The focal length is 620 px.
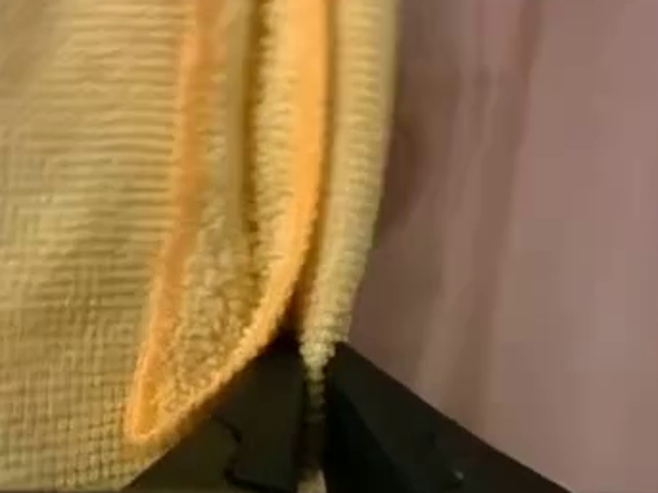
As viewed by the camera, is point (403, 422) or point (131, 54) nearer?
point (403, 422)

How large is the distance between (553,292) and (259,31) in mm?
80

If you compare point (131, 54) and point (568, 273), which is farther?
point (568, 273)

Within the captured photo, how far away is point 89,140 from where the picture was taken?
0.100 metres

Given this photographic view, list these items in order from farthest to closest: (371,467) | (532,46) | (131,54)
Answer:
(532,46) → (131,54) → (371,467)

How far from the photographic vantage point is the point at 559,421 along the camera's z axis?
13.7cm

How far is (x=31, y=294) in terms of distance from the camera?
9.8 cm

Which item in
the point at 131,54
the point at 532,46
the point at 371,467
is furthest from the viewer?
the point at 532,46

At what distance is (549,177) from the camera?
0.133 meters

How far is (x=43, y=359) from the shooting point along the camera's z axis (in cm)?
9.9

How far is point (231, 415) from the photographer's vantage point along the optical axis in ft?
0.242

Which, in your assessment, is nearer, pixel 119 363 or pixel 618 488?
pixel 119 363

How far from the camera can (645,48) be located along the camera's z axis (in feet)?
0.466

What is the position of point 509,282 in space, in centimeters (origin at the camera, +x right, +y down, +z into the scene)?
(3.6, 0.7, 13.0)

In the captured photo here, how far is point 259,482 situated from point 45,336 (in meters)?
0.058

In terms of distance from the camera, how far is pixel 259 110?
0.108 metres

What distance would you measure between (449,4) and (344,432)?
0.083 meters

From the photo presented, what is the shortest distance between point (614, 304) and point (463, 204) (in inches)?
1.81

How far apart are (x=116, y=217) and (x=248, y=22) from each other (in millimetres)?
41

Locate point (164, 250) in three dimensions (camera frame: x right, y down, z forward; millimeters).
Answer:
(-28, 1, 103)

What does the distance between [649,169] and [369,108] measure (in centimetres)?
7.3

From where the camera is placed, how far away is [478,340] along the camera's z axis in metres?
0.127

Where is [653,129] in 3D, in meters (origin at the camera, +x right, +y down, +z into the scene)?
(0.070, -0.025, 0.144)
